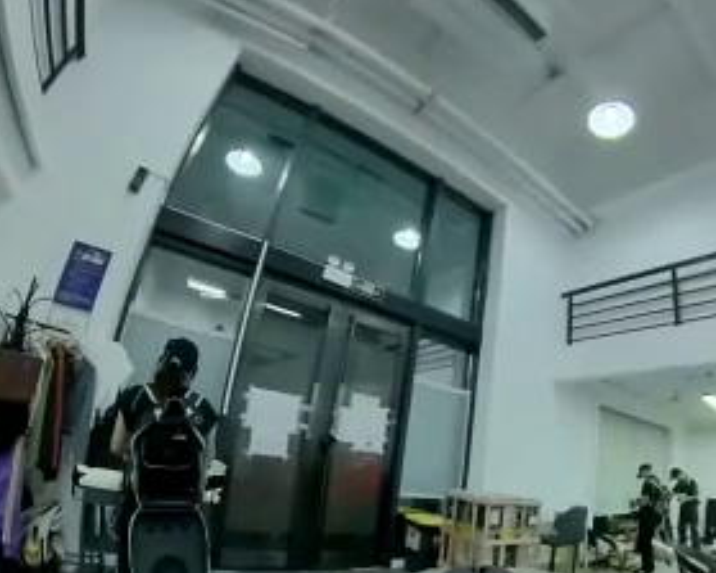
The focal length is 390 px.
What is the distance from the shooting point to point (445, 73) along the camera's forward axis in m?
4.364

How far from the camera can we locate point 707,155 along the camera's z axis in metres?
3.685

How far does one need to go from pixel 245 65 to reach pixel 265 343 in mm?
2810

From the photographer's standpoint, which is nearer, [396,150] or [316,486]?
[316,486]

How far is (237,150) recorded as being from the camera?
3861 mm

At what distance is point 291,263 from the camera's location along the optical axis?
3.648 metres

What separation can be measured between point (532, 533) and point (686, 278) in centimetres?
328.1

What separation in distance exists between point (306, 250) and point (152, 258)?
1.350 metres

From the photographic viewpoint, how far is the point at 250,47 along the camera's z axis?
3774 mm

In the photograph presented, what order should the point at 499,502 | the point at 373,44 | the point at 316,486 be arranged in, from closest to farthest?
the point at 499,502
the point at 316,486
the point at 373,44

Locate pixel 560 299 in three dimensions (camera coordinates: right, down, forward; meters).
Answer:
(2.709, 0.086, 4.817)

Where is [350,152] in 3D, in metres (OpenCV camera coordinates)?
(-0.117, -1.486, 4.473)

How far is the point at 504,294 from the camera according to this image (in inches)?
172.05

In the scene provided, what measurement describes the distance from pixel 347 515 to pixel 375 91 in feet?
14.004

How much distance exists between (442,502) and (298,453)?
1.679 m

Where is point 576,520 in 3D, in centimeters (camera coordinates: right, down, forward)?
(202.1, 221.3, 284.8)

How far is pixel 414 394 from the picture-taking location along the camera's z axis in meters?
3.883

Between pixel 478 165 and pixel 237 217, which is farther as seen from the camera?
pixel 478 165

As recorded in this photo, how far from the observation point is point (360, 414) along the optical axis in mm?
3518

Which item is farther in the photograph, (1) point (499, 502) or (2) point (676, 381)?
(2) point (676, 381)

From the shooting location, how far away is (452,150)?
15.095 ft

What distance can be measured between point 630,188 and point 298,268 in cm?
456.7

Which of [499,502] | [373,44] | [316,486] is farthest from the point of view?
[373,44]
